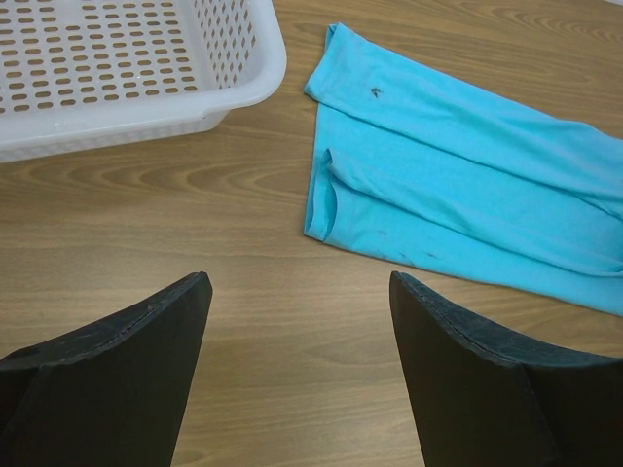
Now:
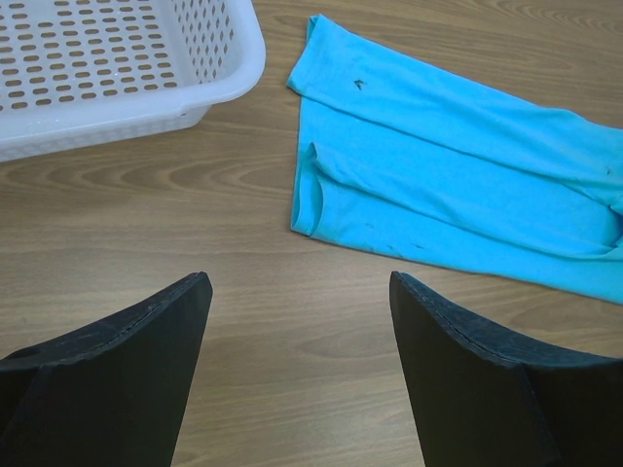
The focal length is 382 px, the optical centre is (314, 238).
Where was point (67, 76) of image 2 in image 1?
[92, 78]
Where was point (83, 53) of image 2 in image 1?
[107, 56]
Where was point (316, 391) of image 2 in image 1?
[324, 396]
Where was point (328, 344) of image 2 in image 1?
[337, 350]
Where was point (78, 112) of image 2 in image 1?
[101, 113]
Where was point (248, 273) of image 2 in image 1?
[261, 276]
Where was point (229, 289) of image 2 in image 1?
[241, 291]
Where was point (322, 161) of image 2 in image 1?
[337, 167]
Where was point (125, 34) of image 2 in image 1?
[148, 38]
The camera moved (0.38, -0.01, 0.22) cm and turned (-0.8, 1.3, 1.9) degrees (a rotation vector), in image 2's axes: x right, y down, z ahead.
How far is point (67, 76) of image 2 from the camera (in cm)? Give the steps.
Match in image 1: (92, 78)
Lens distortion: small
Without the rotation = (92, 78) rotated by (0.8, -1.3, -1.9) degrees = (73, 77)
Shift in x = 73 - 67 = 6 px, too small to triangulate
Depth ≈ 30.0 cm
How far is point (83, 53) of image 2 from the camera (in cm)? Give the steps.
Match in image 1: (107, 56)
Lens distortion: small
Without the rotation = (107, 56) rotated by (0.8, -1.3, -1.9) degrees = (88, 54)
Shift in x = 88 - 83 = 5 px, too small to triangulate
Depth ≈ 30.8 cm
